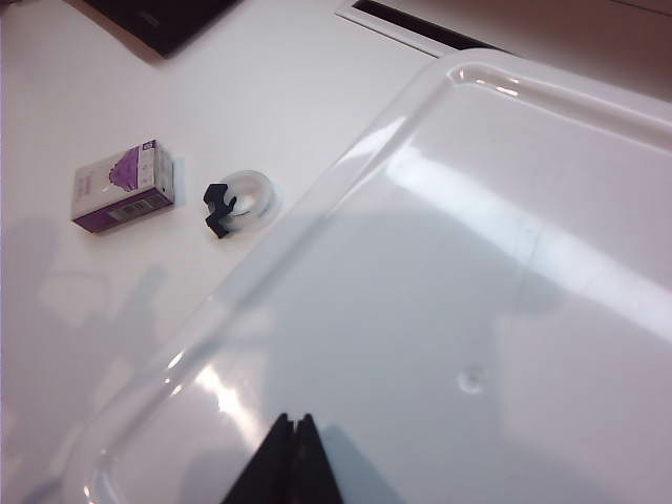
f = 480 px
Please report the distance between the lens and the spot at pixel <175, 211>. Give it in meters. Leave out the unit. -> 0.383
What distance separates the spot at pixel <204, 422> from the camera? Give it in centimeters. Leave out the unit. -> 28.6
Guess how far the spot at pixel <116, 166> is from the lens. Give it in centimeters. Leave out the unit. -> 38.9
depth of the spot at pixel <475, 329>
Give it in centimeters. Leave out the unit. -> 26.2
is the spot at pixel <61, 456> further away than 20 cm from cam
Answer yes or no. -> Yes
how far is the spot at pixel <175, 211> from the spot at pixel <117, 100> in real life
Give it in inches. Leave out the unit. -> 7.5
